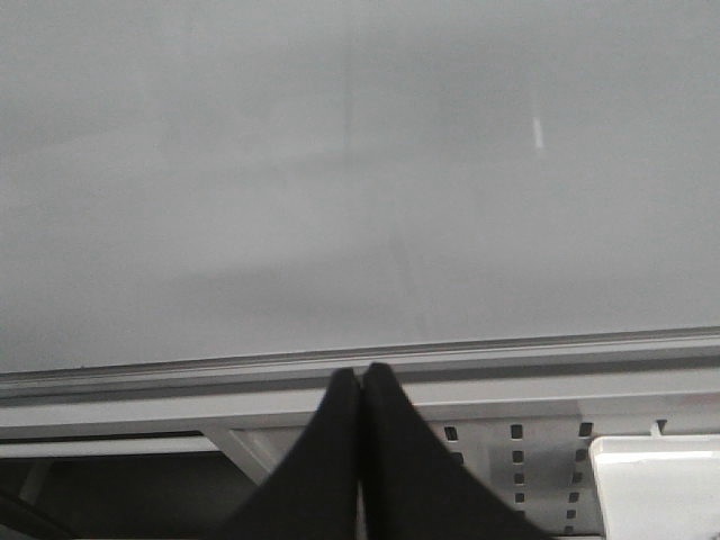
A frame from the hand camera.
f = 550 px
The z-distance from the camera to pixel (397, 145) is 8.2 inches.
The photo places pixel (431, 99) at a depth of 7.7 inches.
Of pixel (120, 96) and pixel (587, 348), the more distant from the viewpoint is pixel (587, 348).
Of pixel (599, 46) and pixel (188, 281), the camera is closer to pixel (599, 46).
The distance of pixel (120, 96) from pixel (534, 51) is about 5.7 inches.
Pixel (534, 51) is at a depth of 7.0 inches.
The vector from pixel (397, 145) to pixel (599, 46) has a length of 2.9 inches.
